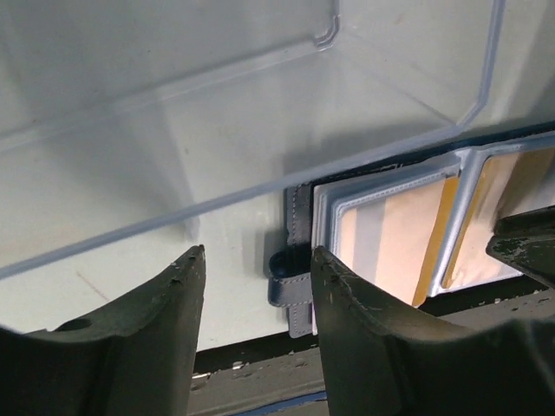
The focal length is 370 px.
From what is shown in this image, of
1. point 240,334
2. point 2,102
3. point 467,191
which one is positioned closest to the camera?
point 2,102

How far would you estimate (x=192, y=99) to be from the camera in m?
0.12

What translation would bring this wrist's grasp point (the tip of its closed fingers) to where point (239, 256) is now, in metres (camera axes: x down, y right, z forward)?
(0.002, -0.009, 0.016)

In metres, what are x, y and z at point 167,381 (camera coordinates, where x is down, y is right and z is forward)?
(0.043, -0.027, 0.090)

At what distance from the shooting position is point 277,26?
0.11 m

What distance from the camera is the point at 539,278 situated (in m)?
0.18

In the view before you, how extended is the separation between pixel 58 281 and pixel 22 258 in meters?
0.02

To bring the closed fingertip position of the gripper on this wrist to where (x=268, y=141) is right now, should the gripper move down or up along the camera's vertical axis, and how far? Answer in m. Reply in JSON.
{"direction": "up", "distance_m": 0.043}

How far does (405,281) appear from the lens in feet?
0.62

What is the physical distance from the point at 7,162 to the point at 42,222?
0.03 meters

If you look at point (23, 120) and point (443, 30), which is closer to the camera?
point (23, 120)

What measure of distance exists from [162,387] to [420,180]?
11.9 cm

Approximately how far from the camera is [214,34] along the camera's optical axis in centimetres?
10.8

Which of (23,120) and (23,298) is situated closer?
(23,120)

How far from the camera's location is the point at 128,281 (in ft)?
0.51

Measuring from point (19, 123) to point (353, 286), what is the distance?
0.11 meters

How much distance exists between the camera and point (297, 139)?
0.454 feet

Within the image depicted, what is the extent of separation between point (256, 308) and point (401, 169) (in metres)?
0.10

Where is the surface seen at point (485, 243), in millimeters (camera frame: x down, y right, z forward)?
(19, 109, 199)

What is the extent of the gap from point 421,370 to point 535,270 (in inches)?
6.32

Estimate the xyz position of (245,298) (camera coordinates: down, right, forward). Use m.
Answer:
(0.045, -0.016, 0.184)

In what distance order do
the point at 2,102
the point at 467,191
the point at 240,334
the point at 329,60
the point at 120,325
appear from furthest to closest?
the point at 240,334 → the point at 467,191 → the point at 329,60 → the point at 2,102 → the point at 120,325

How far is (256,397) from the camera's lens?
0.24 meters

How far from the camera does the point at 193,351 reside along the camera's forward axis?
0.412 ft

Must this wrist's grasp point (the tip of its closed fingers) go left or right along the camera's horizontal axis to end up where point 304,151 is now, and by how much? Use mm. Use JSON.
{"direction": "right", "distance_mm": 18}

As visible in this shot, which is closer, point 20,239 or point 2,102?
point 2,102

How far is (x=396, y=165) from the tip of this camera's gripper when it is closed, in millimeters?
67
